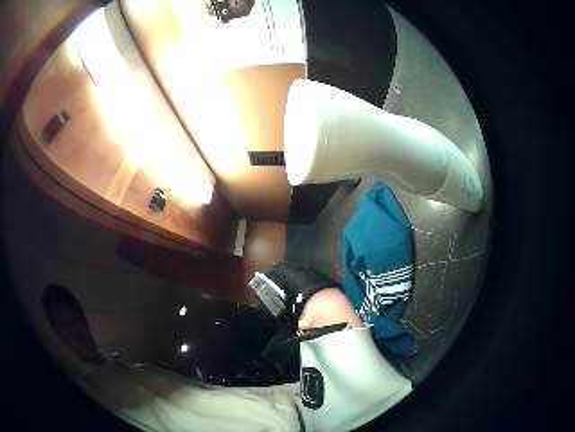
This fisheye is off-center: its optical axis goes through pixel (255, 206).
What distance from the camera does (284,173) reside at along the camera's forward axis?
584 mm

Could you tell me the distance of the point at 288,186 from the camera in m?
0.667

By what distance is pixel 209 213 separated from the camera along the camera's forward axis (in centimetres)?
65.8

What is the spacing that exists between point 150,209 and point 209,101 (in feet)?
1.107

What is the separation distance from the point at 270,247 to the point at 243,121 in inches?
37.06

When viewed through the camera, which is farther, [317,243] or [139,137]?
[317,243]

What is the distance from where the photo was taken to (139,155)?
0.268m

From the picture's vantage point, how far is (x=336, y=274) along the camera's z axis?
52.9 cm

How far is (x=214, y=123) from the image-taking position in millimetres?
384

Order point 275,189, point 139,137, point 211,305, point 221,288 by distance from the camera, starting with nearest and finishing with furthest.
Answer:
point 139,137, point 275,189, point 221,288, point 211,305

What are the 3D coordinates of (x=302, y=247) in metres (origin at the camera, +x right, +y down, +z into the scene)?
(0.381, 0.327, 1.055)

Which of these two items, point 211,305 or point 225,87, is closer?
point 225,87

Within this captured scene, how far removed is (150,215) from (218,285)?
37.74 inches

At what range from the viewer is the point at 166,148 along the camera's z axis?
1.156 feet

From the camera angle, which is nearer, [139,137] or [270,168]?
[139,137]

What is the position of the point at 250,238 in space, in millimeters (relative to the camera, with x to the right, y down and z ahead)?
(-37, 268, 1151)

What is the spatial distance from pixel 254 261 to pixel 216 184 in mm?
688

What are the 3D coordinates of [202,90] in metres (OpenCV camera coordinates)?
(-0.140, -0.306, 0.284)

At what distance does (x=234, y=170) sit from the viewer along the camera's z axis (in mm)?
599

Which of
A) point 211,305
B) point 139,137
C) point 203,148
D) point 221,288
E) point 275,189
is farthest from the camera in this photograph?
point 211,305

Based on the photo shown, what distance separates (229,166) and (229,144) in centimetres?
12.6

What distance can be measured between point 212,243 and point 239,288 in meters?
0.564

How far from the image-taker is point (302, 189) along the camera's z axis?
2.156 ft
